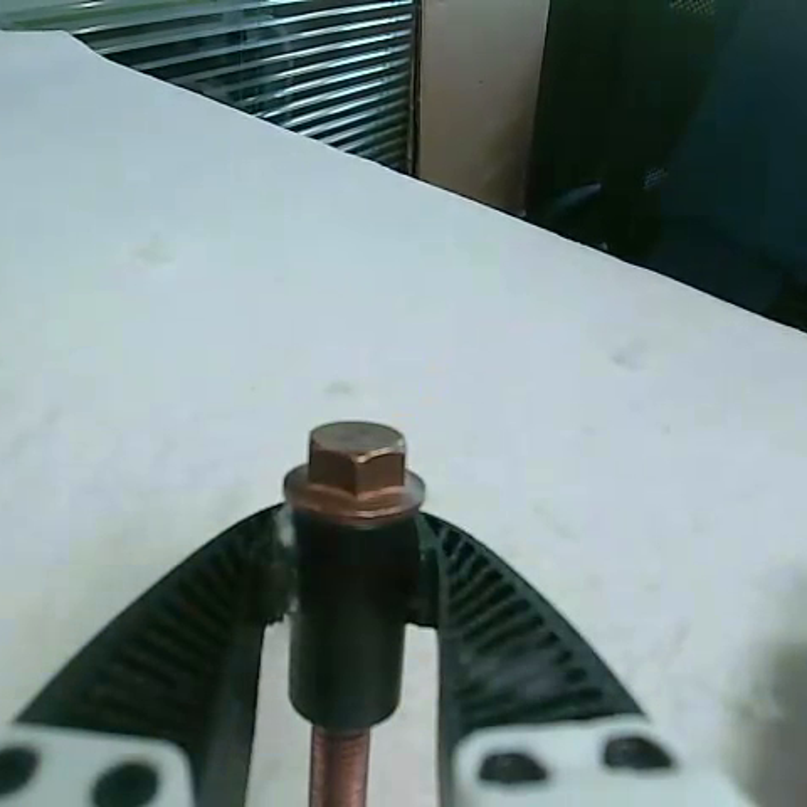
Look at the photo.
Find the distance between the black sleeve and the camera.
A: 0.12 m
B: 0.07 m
A: 0.12 m
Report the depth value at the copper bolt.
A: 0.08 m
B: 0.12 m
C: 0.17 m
B: 0.12 m
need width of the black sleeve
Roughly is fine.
0.02 m
